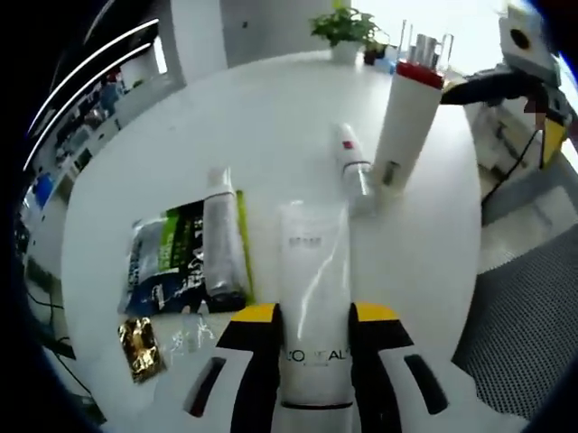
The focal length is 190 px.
Is the white tube seen at (313, 298) more distant from the camera than 5.8 inches? No
Is the upright bottle seen at (407, 126) more distant from the camera than 2.3 inches? Yes
Is the surface at (329, 100) more distant from the camera than 5.4 inches? Yes
Is the surface at (202, 142) more distant from the camera than 5.9 inches? Yes
Is the surface at (443, 266) more distant from the camera than 3 inches? Yes
Is the surface at (319, 58) more distant from the camera than 73 inches? No
Is it the case that the surface at (270, 322) is closer to the camera than the surface at (464, 263)? Yes
What is the distance between the camera and the surface at (188, 173)? Reply in plain English. Somewhere near 8.4 inches.
